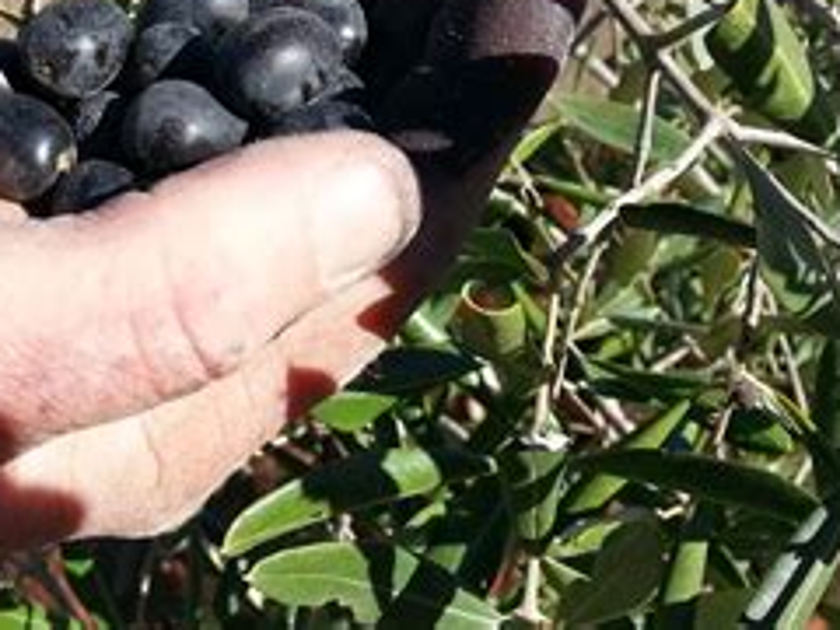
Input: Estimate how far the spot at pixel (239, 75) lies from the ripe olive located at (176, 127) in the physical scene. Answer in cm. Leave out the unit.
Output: 1.4
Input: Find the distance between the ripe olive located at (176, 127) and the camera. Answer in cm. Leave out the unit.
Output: 51.3
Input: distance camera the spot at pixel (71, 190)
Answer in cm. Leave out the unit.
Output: 51.2
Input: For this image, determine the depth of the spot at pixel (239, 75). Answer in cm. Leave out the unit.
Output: 51.6
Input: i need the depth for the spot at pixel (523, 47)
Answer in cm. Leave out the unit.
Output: 50.2
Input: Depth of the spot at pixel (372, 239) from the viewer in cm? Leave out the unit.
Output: 46.3
